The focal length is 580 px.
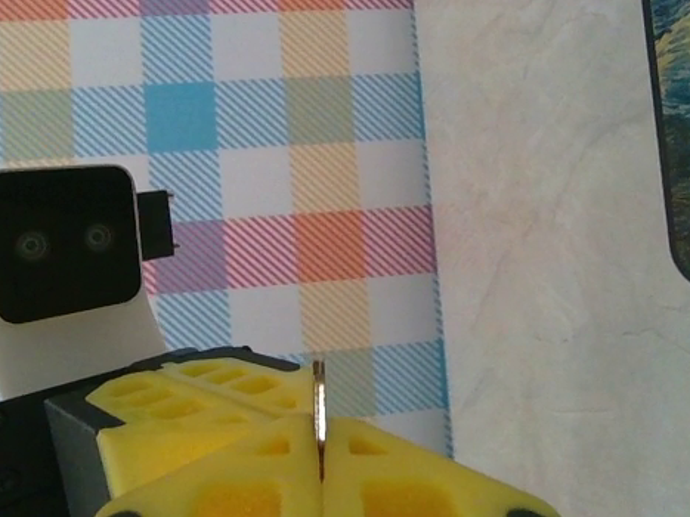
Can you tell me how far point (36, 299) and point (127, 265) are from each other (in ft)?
0.090

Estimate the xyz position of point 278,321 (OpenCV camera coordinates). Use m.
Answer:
(-0.084, 0.078, 0.727)

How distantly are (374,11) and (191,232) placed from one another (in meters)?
0.373

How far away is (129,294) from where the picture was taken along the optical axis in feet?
0.560

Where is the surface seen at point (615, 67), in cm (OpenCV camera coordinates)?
(15.7, -11.2, 34.0)

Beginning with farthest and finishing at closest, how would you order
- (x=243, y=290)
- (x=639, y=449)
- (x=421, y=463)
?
(x=243, y=290)
(x=639, y=449)
(x=421, y=463)

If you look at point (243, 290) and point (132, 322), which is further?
point (243, 290)

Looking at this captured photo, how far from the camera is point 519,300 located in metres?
0.491

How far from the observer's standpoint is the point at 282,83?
0.728 metres

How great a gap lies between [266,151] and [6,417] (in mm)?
611

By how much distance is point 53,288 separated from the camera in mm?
154

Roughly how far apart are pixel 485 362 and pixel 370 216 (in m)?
0.251

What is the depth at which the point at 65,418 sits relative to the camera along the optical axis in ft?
0.401

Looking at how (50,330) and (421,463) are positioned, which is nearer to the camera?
(421,463)

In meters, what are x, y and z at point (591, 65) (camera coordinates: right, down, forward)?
(0.153, -0.120, 0.362)

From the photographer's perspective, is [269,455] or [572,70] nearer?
[269,455]

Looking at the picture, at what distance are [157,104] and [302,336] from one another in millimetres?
342

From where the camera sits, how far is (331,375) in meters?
0.738

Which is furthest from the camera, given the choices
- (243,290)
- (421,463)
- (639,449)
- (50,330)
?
(243,290)

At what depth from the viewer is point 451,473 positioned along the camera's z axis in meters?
0.073

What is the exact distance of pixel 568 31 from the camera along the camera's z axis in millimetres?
382

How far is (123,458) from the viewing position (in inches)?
4.10

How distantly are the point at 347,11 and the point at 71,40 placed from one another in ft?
1.152
